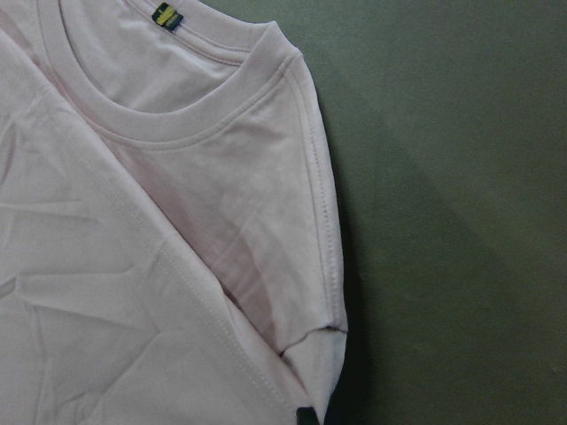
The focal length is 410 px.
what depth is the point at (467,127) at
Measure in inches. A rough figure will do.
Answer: approx. 7 in
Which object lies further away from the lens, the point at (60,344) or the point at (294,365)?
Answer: the point at (60,344)
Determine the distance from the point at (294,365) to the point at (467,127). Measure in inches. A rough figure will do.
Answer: approx. 5 in
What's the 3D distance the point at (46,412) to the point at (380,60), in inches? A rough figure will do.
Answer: approx. 10 in
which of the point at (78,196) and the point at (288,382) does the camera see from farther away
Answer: the point at (78,196)
